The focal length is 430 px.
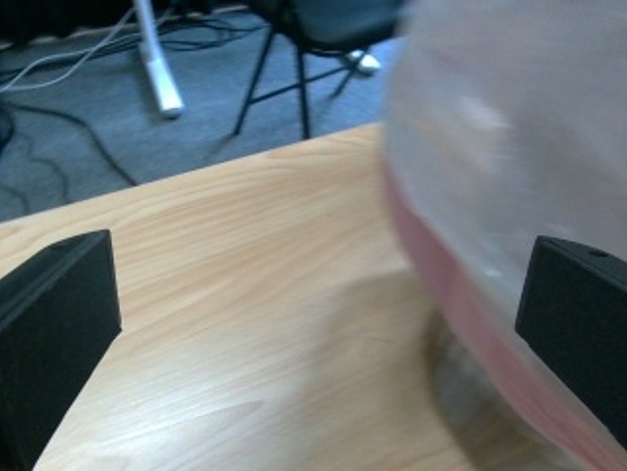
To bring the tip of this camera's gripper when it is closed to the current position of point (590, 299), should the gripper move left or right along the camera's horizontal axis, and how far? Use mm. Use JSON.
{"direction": "right", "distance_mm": 49}

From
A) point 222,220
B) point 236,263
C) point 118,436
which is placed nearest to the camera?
point 118,436

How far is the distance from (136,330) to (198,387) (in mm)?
55

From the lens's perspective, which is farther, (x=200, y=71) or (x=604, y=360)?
(x=200, y=71)

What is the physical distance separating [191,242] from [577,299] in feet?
0.833

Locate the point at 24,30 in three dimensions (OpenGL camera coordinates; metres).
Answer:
(-1.142, 0.811, -1.580)

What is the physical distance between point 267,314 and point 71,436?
124mm

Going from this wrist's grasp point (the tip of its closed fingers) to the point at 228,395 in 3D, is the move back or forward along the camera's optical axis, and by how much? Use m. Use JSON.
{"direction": "forward", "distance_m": 0.116}

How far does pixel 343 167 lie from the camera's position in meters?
0.358

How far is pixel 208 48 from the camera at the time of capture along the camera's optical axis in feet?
5.576

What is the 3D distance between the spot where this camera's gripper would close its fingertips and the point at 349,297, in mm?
168

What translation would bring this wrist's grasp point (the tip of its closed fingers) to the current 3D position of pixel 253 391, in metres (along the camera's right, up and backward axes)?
(-0.033, -0.078, -0.119)

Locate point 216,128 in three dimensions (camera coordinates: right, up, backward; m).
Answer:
(-0.318, 0.348, -1.365)

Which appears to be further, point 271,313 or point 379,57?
point 379,57

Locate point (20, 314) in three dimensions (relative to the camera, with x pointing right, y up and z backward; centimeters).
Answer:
(-4.2, -1.1, -5.8)

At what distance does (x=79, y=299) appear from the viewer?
0.242 feet

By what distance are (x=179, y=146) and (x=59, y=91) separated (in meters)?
0.573

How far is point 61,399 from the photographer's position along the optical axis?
0.224 feet

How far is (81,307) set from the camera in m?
0.074

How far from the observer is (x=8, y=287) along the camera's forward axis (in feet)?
0.208

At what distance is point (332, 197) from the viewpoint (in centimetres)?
33.5

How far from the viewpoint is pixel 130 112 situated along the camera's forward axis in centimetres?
139.6

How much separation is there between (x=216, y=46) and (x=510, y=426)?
1.789 m

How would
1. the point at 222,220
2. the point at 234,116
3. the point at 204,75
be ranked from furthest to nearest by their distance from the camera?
the point at 204,75, the point at 234,116, the point at 222,220

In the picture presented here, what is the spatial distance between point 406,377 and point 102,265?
202 millimetres

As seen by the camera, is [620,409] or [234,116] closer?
[620,409]

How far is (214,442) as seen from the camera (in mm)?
214
